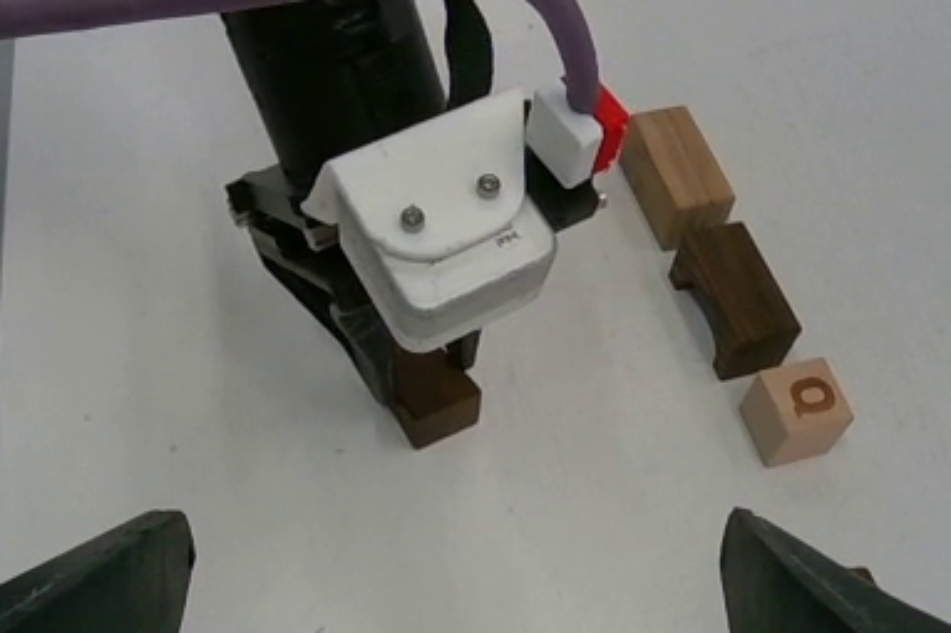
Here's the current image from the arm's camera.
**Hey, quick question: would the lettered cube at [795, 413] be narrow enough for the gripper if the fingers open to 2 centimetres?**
no

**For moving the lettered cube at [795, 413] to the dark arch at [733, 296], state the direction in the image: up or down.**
up

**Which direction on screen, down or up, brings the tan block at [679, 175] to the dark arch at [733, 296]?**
down

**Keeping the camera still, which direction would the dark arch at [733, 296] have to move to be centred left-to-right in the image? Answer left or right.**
left

